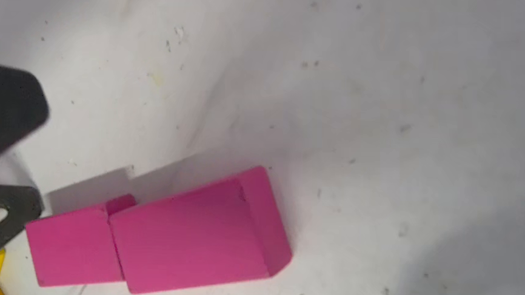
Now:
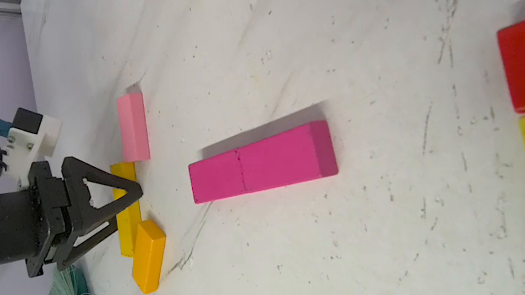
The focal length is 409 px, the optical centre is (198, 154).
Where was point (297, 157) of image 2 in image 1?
[253, 234]
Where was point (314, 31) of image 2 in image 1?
out of view
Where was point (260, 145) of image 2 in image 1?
[175, 205]
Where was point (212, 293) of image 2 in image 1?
out of view
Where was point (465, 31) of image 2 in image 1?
out of view
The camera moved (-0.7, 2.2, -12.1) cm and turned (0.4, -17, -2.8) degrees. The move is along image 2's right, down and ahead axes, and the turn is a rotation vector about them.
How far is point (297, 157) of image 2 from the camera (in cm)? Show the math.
Same point in image 1: (253, 234)
Lens distortion: small
Without the rotation = (253, 234) rotated by (-0.4, 17, 2.8) degrees = (381, 250)
Parallax in y = 250 - 157 = 93 px
Pixels from centre = 250 - 154 = 96 px
Depth = (focal length * move down - pixels from centre * move ahead) / parallax = (409 * 2.2 - 96 * (-12.1)) / 93 = (899.8 - (-1161.6)) / 93 = 2061.4 / 93 = 22.2 cm
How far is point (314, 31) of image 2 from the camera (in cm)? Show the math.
Same point in image 1: out of view, so can't triangulate
Depth: about 22.7 cm
